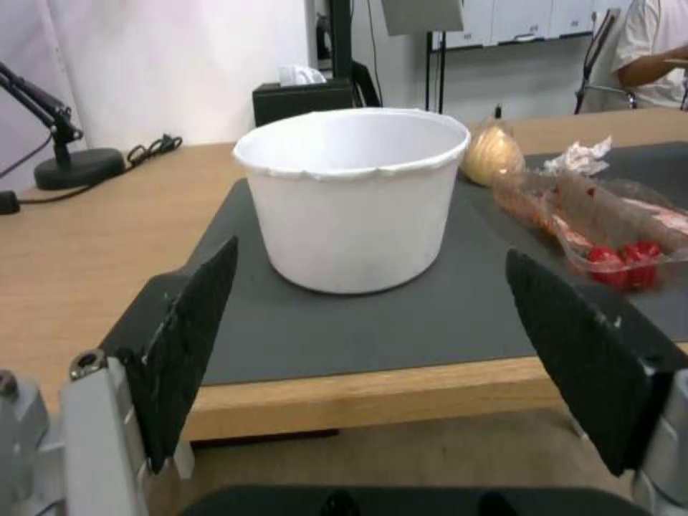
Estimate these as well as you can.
The scene depth at point <461, 437> is 113.4cm.
Looking through the camera, point <335, 471> is about 107.1cm away.
The 3D distance between the white bowl at <352, 198> and point <461, 437> comes to 105.1cm.
The Euclidean distance from point <335, 471> to point <538, 31> measures 288.9cm.
In camera coordinates, the white bowl at <352, 198> has a depth of 27.2cm.
Between point <538, 31> and point <529, 395>, the more distant from the lens is point <538, 31>.
From the viewpoint of this photo, point <330, 393> is 23.9cm away.
The distance from the camera to point <201, 137> is 83.3cm.
